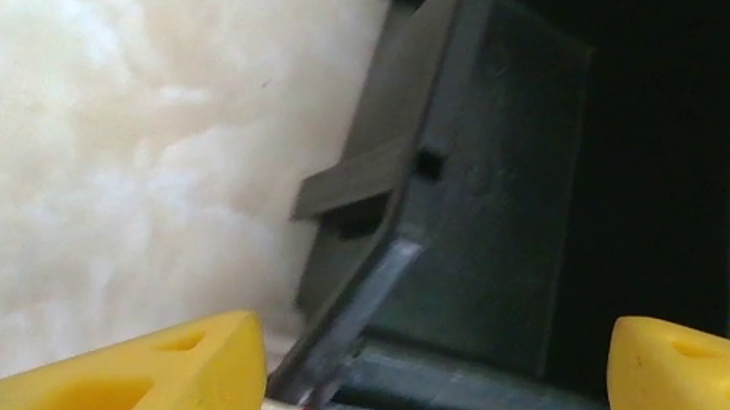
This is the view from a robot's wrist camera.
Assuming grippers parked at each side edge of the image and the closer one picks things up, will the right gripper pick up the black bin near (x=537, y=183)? Yes
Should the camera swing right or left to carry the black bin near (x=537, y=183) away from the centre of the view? Left
